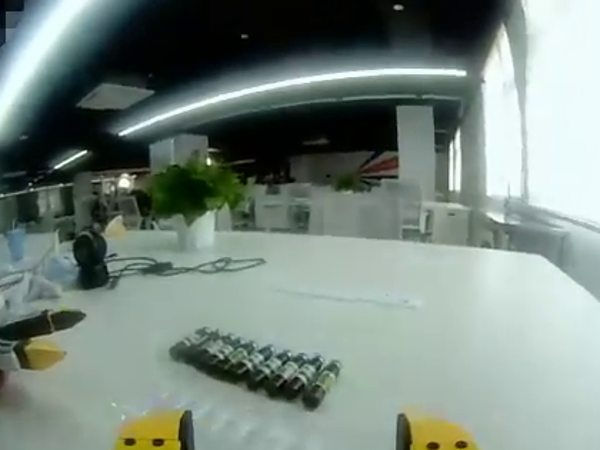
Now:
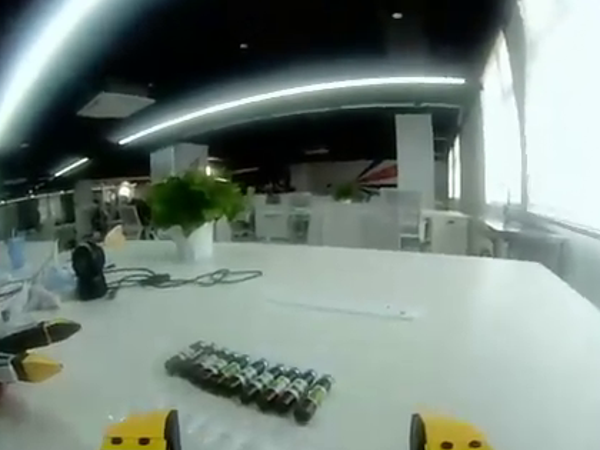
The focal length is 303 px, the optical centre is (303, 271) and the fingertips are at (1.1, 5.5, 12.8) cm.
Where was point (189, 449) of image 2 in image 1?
[198, 442]
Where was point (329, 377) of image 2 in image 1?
[337, 363]
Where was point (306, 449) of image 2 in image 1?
[314, 435]
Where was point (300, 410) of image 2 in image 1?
[309, 396]
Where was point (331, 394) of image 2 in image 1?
[340, 379]
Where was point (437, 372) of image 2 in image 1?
[442, 360]
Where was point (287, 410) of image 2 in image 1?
[296, 396]
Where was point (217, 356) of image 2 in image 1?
[223, 342]
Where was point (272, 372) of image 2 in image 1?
[279, 357]
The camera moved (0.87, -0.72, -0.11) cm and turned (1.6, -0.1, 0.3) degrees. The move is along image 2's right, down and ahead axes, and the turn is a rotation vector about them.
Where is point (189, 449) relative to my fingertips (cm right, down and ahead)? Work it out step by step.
Match in image 1: (198, 442)
Lens distortion: too large to triangulate
Estimated depth ≈ 22.5 cm
Right of the camera ≈ -10.4 cm
Down from the camera ≈ 16.1 cm
From the fingertips = (right, down, depth) - fingertips = (-10.4, 16.1, 22.5) - (1.1, 5.5, 12.8) = (-11.5, 10.6, 9.7) cm
Would the fingertips close on that exact spot? no
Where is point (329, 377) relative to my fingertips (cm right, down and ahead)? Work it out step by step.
Match in image 1: (337, 363)
Lens distortion: small
With the camera's turn undone = (337, 363) rotated by (-1.6, 0.1, -0.3) degrees = (338, 372)
Disparity in x = 338 - 329 = 9 px, too small to triangulate
Estimated depth ≈ 31.8 cm
Right of the camera ≈ 2.8 cm
Down from the camera ≈ 11.8 cm
From the fingertips = (right, down, depth) - fingertips = (2.8, 11.8, 31.8) - (1.1, 5.5, 12.8) = (1.7, 6.3, 19.0) cm
Would the fingertips close on that exact spot? no
